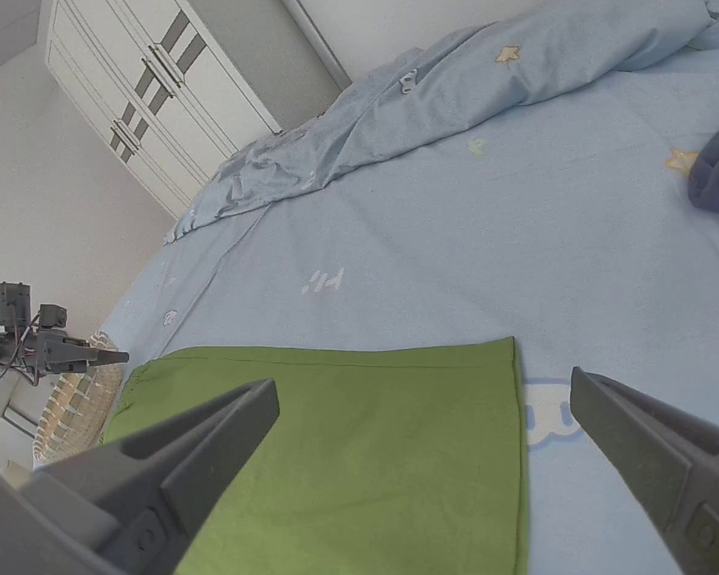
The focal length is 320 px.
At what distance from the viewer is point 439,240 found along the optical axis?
259 mm

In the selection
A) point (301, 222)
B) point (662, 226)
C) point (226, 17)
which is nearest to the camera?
point (662, 226)

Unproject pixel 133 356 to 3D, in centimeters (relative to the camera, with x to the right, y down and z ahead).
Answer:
(-44.0, 14.6, 56.7)

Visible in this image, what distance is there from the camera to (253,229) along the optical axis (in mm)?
579

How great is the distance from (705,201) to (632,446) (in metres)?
0.18

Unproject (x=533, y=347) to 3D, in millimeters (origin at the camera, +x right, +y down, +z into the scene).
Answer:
(93, 36, 158)

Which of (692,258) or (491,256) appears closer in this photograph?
(692,258)

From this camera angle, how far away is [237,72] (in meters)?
1.03

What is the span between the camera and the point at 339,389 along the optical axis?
0.22 metres

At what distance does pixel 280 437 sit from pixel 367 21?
1.55m

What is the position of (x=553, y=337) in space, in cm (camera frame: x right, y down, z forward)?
(10.3, 3.1, 15.3)

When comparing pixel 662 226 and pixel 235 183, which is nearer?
pixel 662 226

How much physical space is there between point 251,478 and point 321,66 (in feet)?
5.45

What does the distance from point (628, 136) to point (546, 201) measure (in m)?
0.10

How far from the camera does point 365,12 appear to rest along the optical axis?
107.5 cm

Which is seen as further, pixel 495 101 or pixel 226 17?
pixel 226 17

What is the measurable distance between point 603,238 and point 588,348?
7.6 cm

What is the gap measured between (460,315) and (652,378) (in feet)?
0.39

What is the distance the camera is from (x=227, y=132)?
1.31 m

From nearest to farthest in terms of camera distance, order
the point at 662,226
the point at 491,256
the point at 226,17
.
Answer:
the point at 662,226, the point at 491,256, the point at 226,17

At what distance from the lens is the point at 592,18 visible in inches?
8.75

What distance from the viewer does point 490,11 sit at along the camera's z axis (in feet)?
2.86

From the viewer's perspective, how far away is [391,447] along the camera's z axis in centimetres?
17.0
